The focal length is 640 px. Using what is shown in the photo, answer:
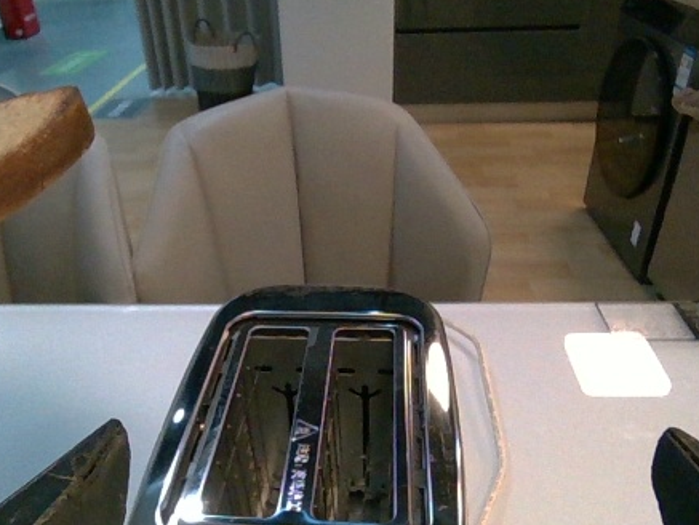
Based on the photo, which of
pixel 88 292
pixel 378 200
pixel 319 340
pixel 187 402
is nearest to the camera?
pixel 187 402

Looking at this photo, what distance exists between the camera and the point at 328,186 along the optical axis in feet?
3.07

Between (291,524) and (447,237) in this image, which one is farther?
(447,237)

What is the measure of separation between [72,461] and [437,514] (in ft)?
0.73

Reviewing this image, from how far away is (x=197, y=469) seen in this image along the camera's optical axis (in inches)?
11.84

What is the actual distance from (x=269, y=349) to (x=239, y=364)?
32 millimetres

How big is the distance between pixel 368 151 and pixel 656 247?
1.47 meters

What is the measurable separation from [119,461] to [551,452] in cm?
52.3

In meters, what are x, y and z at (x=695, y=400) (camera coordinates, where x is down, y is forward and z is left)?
(0.134, 0.610, -0.334)

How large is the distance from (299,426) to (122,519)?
0.753 ft

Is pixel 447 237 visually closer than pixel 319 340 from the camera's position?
No

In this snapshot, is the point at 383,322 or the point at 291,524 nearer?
the point at 291,524

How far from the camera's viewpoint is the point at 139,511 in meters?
0.28

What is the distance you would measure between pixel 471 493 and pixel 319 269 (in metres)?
0.51

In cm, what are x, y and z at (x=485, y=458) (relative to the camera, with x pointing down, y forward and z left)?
(17.0, 54.2, -11.7)

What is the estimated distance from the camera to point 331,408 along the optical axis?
0.34 meters

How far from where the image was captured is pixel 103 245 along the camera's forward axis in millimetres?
806

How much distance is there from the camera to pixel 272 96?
93.1cm

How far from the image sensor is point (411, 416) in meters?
0.33

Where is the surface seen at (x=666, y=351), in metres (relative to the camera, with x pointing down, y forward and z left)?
(0.095, 0.675, -0.336)

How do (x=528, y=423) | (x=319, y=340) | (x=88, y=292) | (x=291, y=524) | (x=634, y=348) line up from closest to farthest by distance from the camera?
(x=291, y=524), (x=319, y=340), (x=528, y=423), (x=634, y=348), (x=88, y=292)

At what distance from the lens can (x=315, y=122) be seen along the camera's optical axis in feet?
3.04

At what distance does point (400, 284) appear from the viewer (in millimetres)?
952
